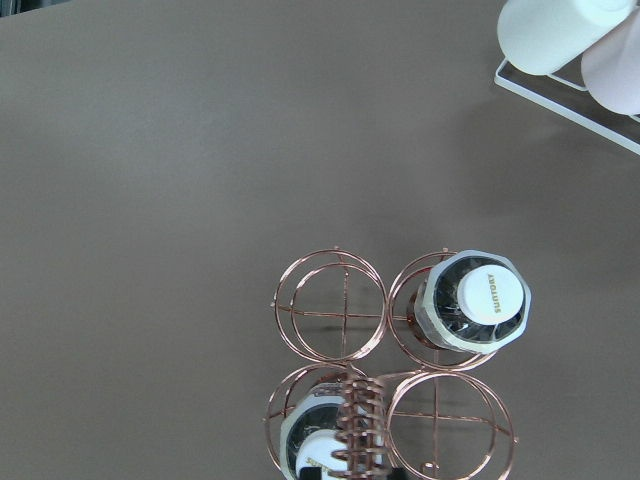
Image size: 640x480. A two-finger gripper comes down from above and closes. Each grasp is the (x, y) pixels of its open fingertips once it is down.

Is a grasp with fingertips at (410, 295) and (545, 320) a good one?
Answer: Yes

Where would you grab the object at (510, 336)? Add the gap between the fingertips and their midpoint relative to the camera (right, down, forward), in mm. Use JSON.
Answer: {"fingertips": [[414, 300], [543, 313]], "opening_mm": 85, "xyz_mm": [109, 44, 323]}

